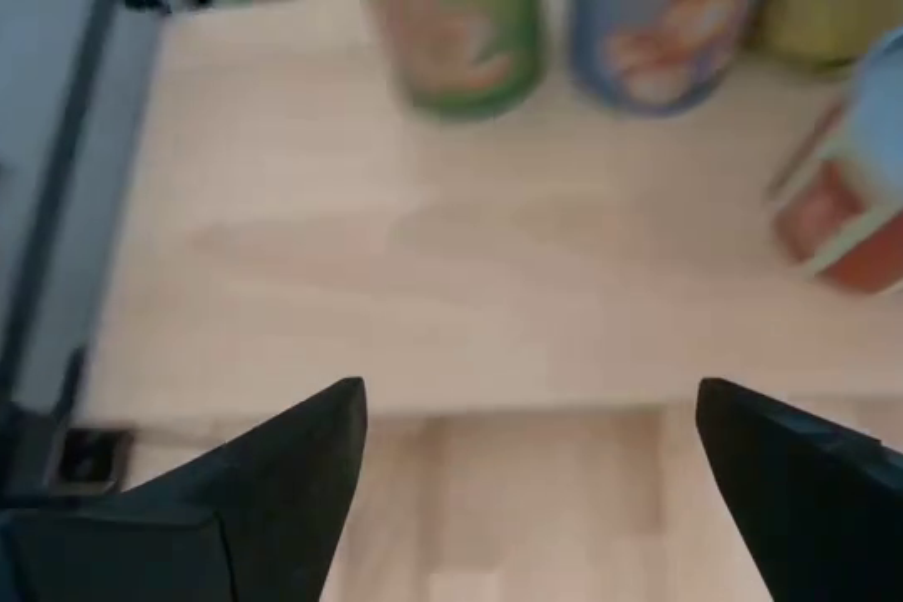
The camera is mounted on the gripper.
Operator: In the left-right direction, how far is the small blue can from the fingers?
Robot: Right by 4.4 cm
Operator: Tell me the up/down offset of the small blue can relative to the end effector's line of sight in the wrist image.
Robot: Up by 7.3 cm
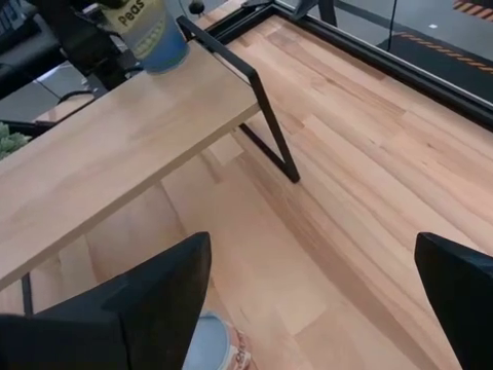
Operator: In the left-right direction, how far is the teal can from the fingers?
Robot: Left by 17.4 cm
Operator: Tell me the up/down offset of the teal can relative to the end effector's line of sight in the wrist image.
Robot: Up by 9.9 cm
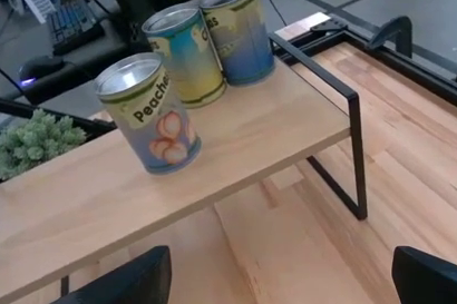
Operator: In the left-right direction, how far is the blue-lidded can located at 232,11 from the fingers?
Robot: Left by 3.3 cm
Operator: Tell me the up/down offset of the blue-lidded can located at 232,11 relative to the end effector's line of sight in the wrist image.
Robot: Up by 10.5 cm
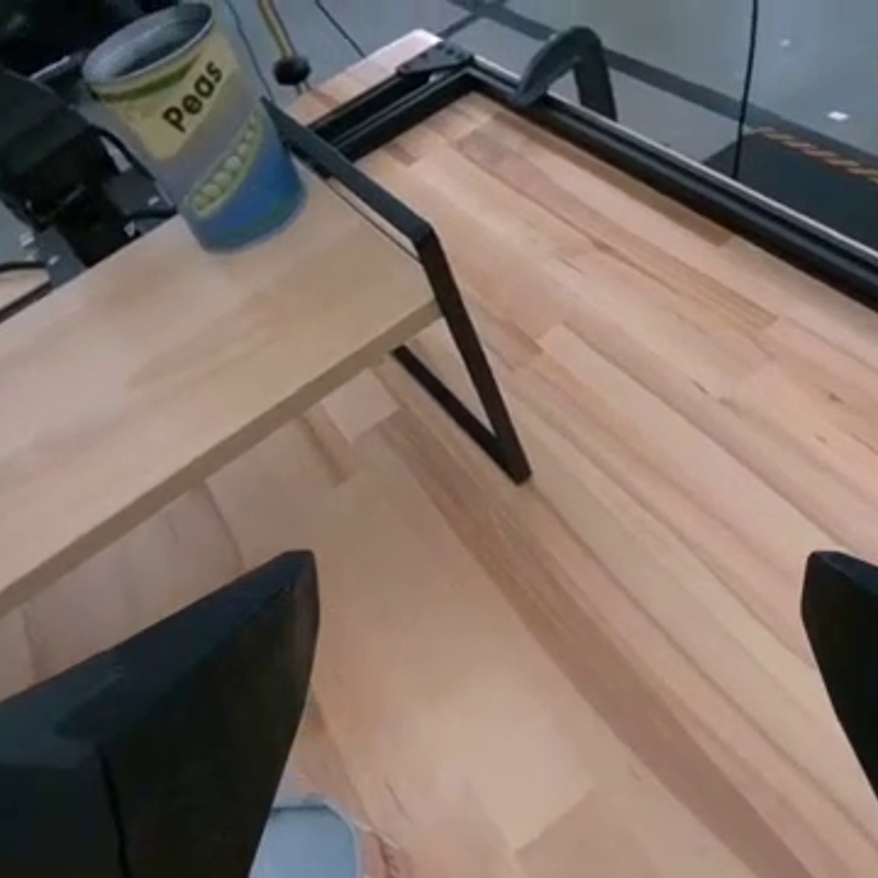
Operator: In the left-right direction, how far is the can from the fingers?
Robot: Left by 15.8 cm
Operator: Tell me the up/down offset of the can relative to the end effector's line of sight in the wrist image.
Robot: Up by 8.5 cm
